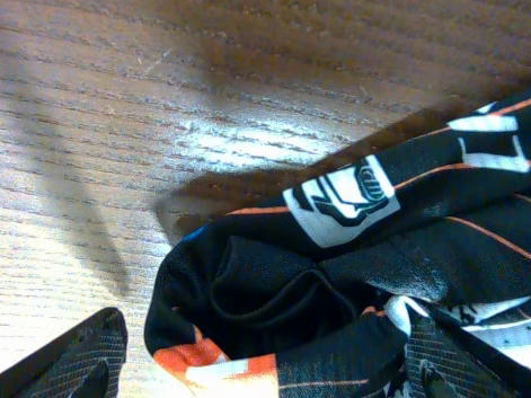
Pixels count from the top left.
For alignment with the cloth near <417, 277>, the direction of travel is right.
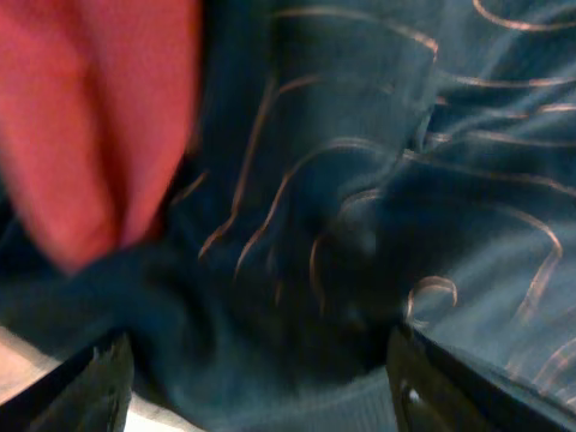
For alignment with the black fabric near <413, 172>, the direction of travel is right.
